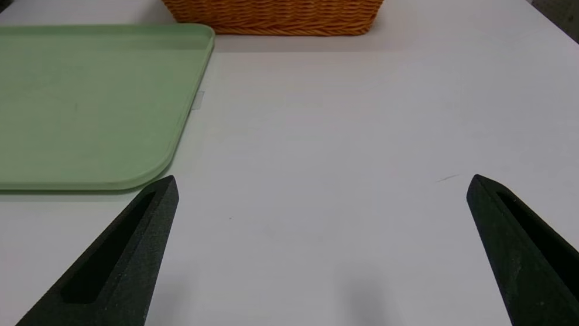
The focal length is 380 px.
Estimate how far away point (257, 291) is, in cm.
20.6
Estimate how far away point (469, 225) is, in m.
0.235
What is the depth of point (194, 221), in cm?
24.2
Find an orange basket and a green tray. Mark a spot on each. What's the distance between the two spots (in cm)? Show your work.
Orange basket: at (307, 13), depth ~ 40.9 cm
Green tray: at (50, 105), depth ~ 33.3 cm
Difference in the image plane ~ 26.1 cm
Depth difference = 40.9 - 33.3 = 7.6 cm
Distance = sqrt(difference in the image plane**2 + depth difference**2) = sqrt(26.1**2 + 7.6**2) = 27.2 cm
